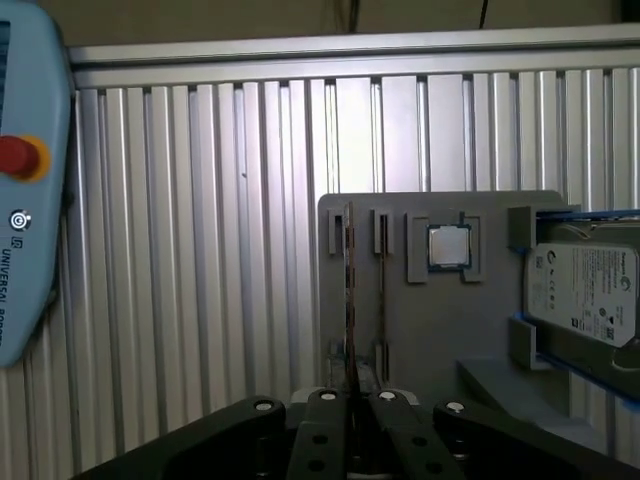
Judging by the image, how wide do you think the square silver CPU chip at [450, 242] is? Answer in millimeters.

34mm

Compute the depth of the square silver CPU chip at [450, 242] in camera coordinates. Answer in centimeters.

32.0cm

